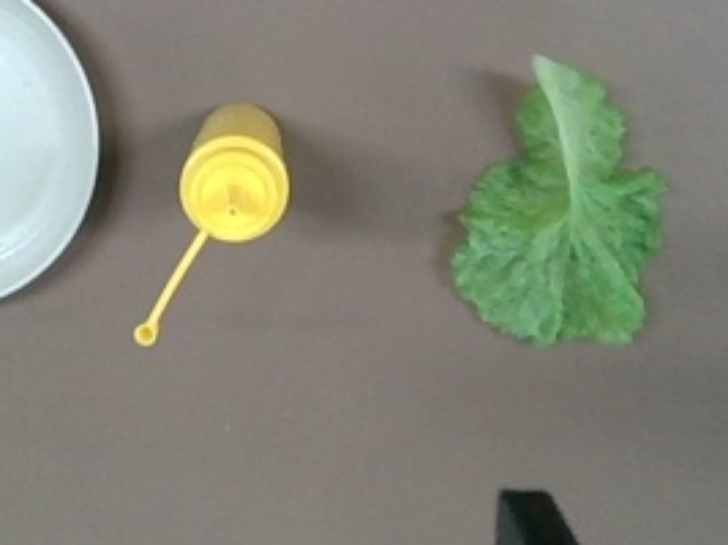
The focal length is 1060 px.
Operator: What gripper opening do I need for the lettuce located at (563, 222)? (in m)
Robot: 0.106 metres.
